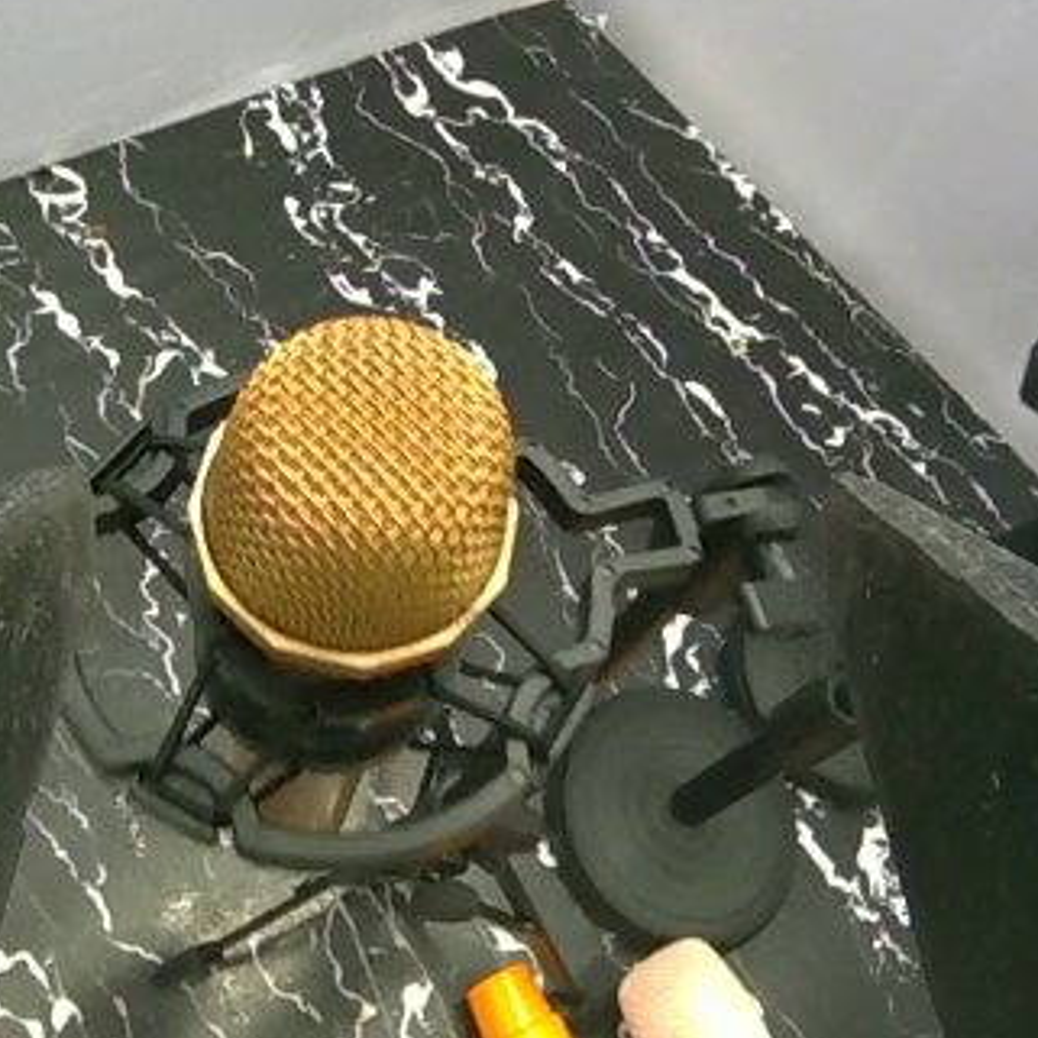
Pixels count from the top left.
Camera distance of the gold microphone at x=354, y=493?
Roughly 16.8 centimeters from the viewpoint.
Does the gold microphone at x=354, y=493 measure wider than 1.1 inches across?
yes
